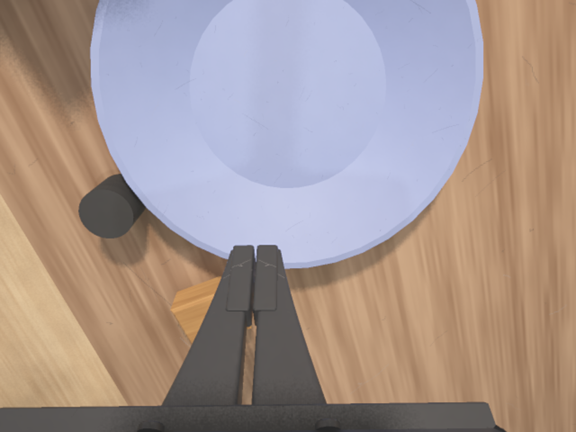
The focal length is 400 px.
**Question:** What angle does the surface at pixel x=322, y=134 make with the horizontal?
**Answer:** 0°.

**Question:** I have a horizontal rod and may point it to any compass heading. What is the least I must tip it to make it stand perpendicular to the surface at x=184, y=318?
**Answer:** 89°.

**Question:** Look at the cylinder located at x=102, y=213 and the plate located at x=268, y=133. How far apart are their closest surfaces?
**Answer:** 0.5 centimeters.

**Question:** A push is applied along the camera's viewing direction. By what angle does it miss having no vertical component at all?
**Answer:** 67°.

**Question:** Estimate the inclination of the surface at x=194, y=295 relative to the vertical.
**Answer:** 0°.

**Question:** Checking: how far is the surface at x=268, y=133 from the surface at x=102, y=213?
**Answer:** 8.0 centimeters.

